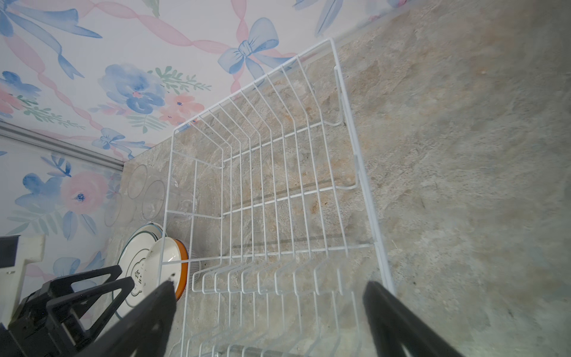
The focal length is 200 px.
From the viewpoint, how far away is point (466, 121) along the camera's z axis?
25.7 centimetres

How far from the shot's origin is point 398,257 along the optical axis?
0.842 ft

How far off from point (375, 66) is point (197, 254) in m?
0.49

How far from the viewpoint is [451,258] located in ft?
0.76

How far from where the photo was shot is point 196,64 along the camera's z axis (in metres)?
0.45

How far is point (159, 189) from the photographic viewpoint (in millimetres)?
592

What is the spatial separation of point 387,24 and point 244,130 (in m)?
0.33

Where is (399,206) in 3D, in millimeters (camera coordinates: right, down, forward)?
(176, 35, 271)

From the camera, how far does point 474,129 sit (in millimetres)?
251

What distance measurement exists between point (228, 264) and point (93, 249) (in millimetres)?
604

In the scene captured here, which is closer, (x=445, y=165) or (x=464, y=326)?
(x=464, y=326)

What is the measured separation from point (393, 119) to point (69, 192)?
3.096 ft

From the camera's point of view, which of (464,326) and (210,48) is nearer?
(464,326)

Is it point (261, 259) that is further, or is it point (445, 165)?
point (261, 259)

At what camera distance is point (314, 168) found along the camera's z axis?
13.65 inches

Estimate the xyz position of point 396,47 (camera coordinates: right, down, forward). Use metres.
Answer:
(0.211, -0.205, 0.332)

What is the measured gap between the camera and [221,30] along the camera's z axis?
1.284 feet
